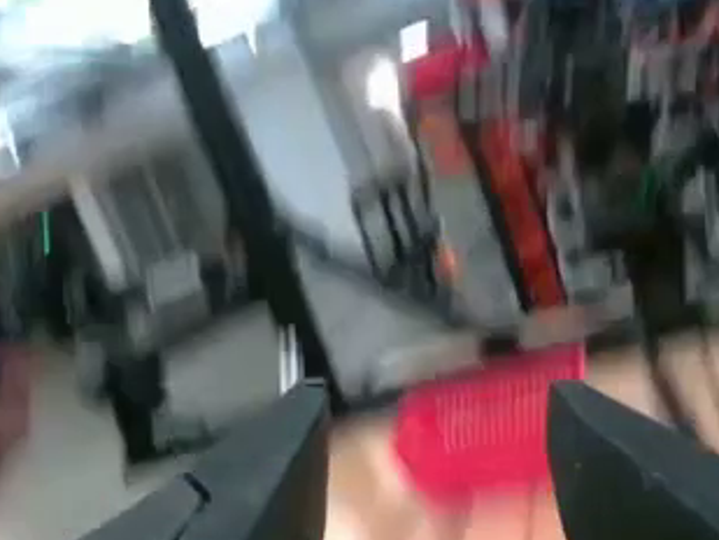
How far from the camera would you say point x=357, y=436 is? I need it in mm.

About 761 millimeters.

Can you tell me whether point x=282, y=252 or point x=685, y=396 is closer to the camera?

Point x=685, y=396.

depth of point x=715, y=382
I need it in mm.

About 586 millimeters.

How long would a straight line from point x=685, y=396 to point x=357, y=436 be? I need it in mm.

About 319 millimeters.

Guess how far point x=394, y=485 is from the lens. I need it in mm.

About 623 millimeters.

